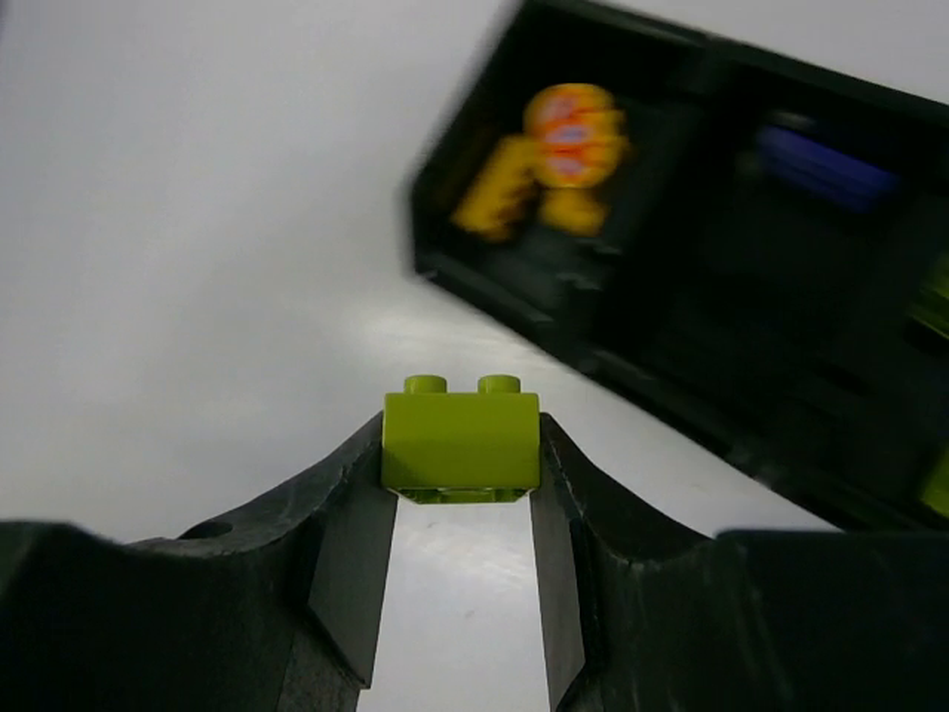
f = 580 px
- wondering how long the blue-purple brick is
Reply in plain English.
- It's 6.6 cm long.
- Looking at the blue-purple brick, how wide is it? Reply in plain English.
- Just about 2.4 cm.
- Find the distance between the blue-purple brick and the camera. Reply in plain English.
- 28.9 cm, roughly.
